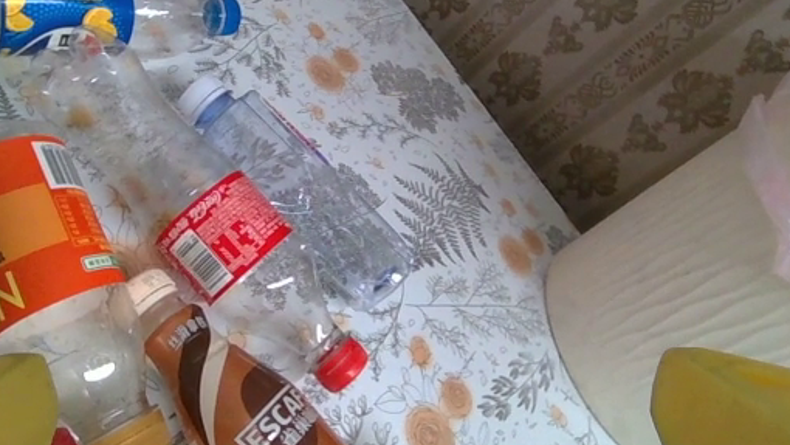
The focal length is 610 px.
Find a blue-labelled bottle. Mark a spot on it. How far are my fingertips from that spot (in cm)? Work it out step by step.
Where the fingertips would meet: pixel (353, 380), depth ≈ 9.4 cm
Blue-labelled bottle: pixel (364, 259), depth ≈ 41.9 cm
Ahead = object depth - fingertip depth = 41.9 - 9.4 = 32.5 cm
Right of the fingertips ≈ 1.4 cm
Down from the fingertips ≈ 3.5 cm
Straight-line distance = √(ahead² + right² + down²) = √(32.5² + 1.4² + 3.5²) = 32.7 cm
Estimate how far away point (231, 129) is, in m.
0.377
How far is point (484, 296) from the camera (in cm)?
49.0
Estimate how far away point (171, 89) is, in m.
0.421
